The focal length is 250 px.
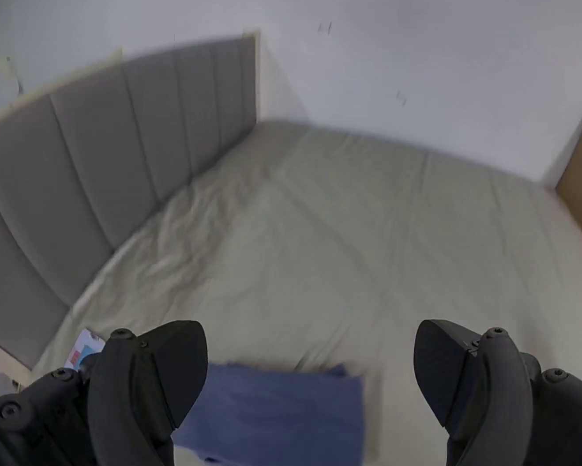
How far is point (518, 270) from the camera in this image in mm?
432

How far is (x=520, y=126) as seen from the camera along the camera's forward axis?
664mm

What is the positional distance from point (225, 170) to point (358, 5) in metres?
0.742

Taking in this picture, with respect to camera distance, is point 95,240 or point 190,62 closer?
point 95,240

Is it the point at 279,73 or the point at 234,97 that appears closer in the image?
the point at 234,97

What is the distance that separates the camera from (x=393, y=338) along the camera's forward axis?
0.360 metres

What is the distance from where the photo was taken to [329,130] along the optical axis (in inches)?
36.26

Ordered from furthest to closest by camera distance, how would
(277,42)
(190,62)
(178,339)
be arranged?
(277,42)
(190,62)
(178,339)

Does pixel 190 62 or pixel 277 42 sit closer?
pixel 190 62

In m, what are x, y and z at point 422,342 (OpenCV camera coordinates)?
(0.058, 0.051, 0.097)

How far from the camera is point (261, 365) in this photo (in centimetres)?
33.7

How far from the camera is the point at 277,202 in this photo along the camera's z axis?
1.942ft

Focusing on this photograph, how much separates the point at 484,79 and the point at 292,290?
0.992 metres

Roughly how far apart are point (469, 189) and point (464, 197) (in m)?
0.071

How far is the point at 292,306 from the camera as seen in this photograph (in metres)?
0.406

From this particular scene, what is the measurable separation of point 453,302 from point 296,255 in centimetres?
31.7

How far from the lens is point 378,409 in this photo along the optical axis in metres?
0.284

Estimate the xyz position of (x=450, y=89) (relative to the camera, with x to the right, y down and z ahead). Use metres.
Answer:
(0.593, -0.531, 0.701)

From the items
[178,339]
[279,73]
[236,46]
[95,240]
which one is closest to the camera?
[178,339]

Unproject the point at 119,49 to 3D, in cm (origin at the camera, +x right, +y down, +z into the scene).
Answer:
(-96.7, -94.9, 89.7)

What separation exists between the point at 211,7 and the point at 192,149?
2.300 feet

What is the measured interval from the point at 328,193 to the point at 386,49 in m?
0.609

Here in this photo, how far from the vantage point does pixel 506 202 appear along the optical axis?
2.045 feet
